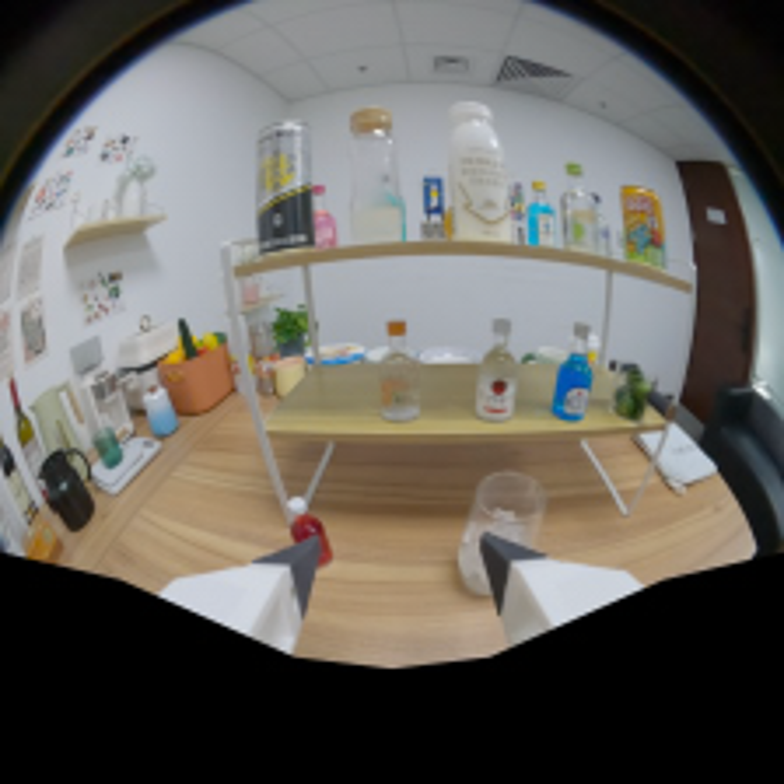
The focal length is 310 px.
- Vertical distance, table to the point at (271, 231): 354mm.
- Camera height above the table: 312mm.
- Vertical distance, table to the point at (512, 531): 122mm.
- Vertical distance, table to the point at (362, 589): 0mm.
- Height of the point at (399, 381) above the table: 205mm.
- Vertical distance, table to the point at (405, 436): 156mm.
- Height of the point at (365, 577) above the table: 0mm.
